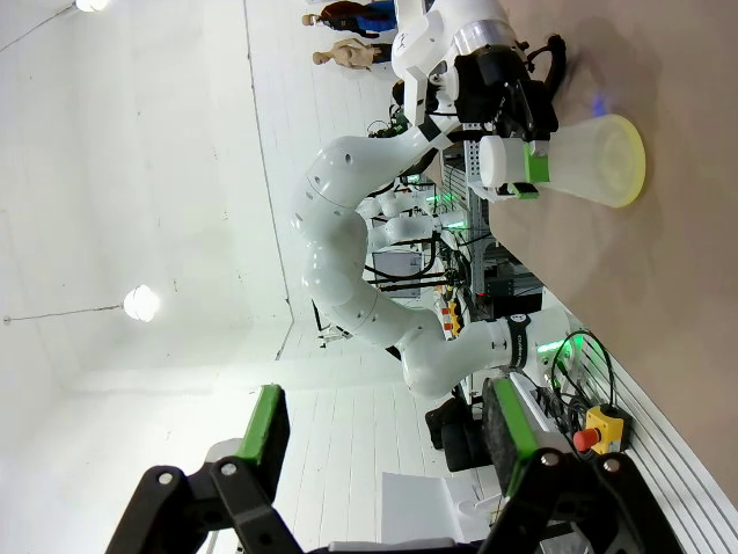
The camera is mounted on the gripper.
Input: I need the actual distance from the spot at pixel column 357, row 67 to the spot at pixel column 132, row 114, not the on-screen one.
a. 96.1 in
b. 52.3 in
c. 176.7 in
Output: a.
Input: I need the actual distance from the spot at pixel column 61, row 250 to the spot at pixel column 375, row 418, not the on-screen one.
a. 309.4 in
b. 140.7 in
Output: b.
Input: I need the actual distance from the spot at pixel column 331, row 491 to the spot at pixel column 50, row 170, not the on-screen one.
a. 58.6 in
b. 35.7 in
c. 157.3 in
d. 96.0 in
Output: c.
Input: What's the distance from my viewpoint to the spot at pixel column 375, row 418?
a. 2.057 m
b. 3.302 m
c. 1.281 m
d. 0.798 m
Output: b.
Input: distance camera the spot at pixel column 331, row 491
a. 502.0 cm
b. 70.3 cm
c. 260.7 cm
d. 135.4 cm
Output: c.
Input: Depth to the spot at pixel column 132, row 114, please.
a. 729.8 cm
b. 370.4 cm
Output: b.
